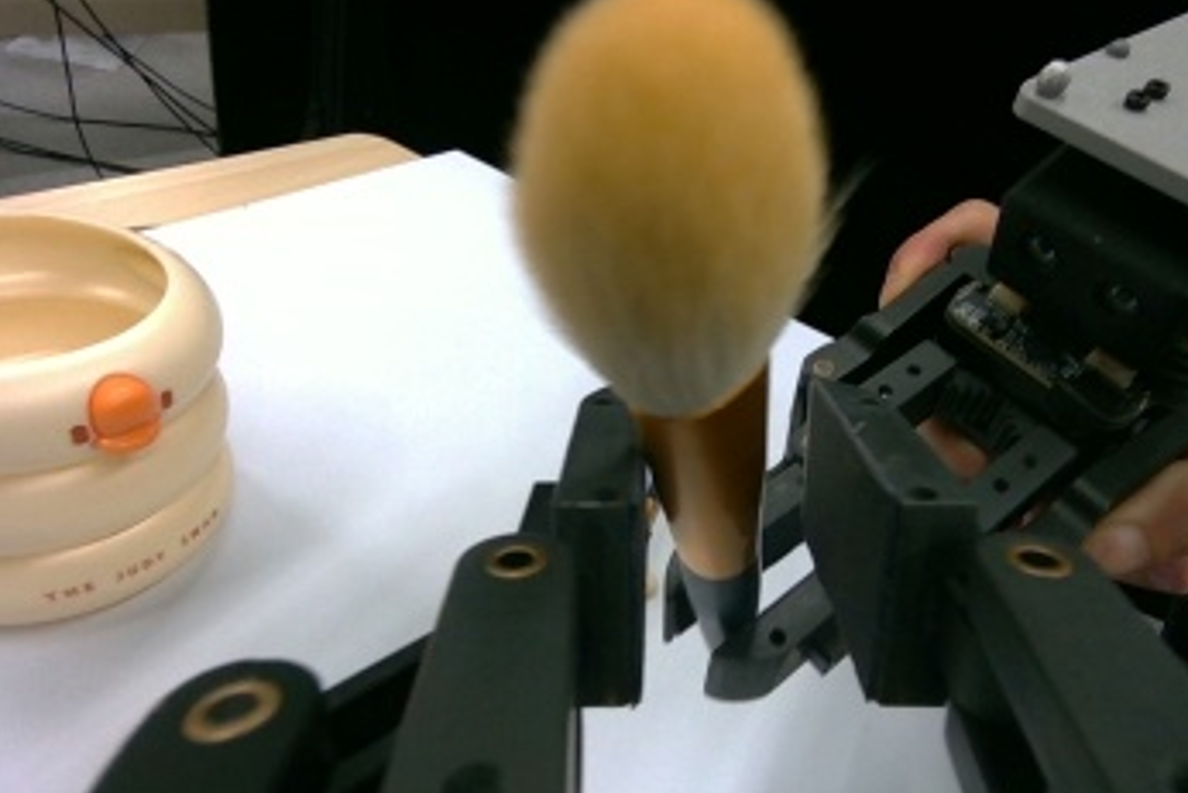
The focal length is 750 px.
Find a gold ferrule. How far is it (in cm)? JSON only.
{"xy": [712, 485], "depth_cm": 8.8}
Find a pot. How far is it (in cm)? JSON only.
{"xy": [46, 427], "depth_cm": 18.8}
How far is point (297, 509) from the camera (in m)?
0.291
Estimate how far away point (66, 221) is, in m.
0.236
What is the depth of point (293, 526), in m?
0.285
